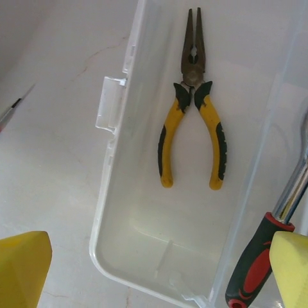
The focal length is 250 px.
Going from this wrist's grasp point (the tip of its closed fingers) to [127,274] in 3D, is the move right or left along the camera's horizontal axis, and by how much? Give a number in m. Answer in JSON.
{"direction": "left", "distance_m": 0.023}

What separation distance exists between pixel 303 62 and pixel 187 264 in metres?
0.20

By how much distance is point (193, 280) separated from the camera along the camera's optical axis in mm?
210

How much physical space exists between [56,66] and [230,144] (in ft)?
0.65

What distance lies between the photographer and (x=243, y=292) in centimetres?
15.3

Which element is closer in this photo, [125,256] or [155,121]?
[125,256]

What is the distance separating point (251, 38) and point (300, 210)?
154 mm

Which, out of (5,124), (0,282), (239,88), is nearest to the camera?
(0,282)

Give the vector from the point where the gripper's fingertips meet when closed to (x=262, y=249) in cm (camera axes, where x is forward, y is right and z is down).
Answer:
(5.4, 6.2, 2.3)

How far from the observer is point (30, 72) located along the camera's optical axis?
280 millimetres

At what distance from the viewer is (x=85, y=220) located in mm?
283

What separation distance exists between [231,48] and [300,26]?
0.184ft

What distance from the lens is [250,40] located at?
0.702 feet

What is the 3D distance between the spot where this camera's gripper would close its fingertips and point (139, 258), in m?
0.14

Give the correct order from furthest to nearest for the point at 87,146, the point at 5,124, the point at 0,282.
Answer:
1. the point at 5,124
2. the point at 87,146
3. the point at 0,282

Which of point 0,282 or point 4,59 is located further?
point 4,59

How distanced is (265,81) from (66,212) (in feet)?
0.80

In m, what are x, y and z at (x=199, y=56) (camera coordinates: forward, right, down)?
(0.221, 0.040, -0.086)

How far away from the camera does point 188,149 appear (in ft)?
0.78

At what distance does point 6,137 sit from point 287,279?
31.4cm

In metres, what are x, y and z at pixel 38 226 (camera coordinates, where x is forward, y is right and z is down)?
(0.302, -0.139, 0.087)

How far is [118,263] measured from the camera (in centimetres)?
21.0

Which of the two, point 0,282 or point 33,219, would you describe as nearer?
point 0,282

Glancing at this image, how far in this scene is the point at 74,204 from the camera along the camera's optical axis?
0.932 ft

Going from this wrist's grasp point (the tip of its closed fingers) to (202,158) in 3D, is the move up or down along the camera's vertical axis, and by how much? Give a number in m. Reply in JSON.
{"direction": "up", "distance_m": 0.030}

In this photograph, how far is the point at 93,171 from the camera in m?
0.27

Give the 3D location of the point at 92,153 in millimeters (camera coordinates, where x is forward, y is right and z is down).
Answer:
(271, -66, 0)
